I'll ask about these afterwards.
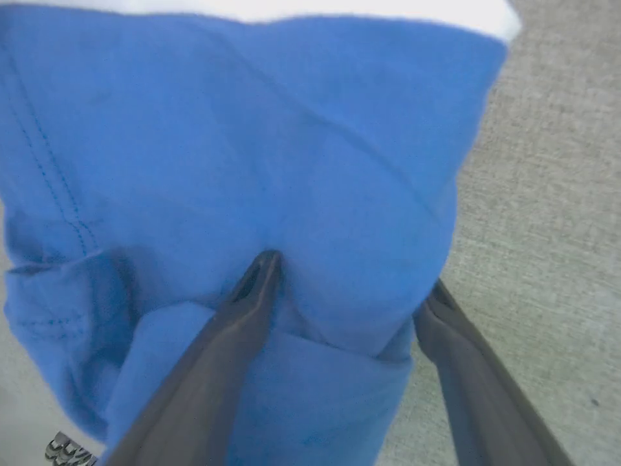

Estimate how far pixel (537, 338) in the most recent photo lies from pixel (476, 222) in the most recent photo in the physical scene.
4.0 centimeters
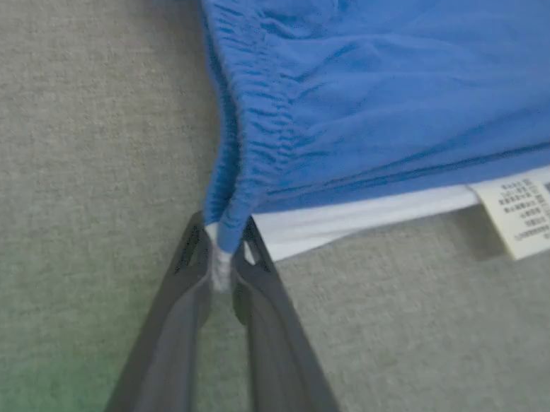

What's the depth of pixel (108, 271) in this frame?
8.8 centimeters
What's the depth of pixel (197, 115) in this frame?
11.3 centimeters
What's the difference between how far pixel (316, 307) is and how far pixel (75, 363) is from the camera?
2.3 centimeters
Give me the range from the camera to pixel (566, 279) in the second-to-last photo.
9.1 centimeters
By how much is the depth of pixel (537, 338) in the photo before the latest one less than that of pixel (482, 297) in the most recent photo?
2.6 centimeters
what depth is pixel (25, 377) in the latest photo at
7.4 centimeters
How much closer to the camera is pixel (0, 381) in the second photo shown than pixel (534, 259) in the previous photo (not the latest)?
2.2 centimeters
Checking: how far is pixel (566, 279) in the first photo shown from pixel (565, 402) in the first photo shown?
3.8 centimeters
